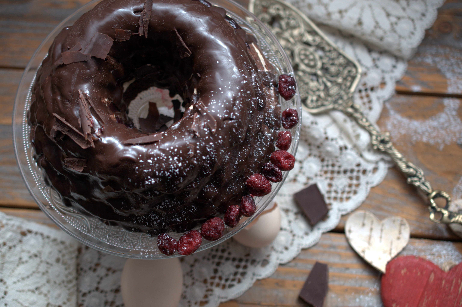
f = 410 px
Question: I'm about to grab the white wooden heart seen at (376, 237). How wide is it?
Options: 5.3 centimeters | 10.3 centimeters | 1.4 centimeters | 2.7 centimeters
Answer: 5.3 centimeters

